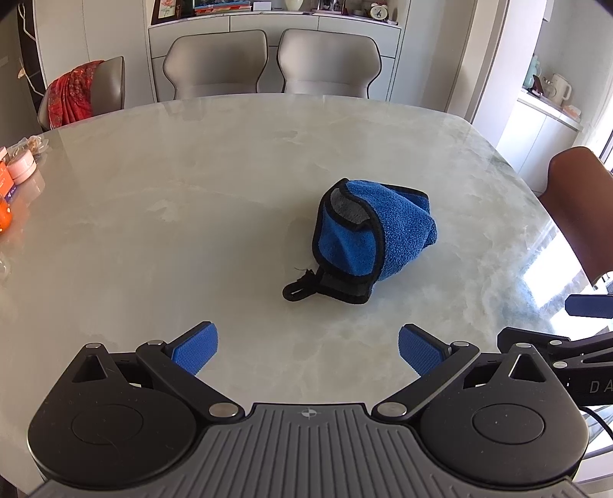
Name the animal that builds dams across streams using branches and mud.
The beaver builds dams across streams.
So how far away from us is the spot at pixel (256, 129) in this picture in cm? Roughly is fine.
Maybe 53 centimetres.
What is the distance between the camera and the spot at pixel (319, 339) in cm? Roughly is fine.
Its depth is about 28 centimetres.
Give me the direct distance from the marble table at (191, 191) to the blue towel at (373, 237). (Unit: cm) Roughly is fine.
Best guess: 28 centimetres.
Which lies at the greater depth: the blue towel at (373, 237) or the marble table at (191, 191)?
The marble table is more distant.
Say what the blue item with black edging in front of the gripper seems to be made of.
Soft, towel-like fabric
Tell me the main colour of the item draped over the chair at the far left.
The item draped over the chair is red.
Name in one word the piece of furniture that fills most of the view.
Table
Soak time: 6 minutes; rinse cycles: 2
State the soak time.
6 minutes
